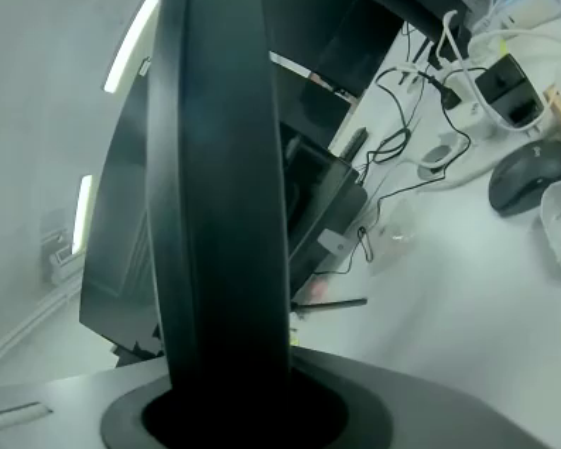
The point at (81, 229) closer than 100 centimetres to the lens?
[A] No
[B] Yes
A
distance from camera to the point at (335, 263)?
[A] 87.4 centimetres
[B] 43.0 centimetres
B
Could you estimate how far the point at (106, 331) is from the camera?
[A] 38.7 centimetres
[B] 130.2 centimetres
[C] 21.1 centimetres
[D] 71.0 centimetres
A
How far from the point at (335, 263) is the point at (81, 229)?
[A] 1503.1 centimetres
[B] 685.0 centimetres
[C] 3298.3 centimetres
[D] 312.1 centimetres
D
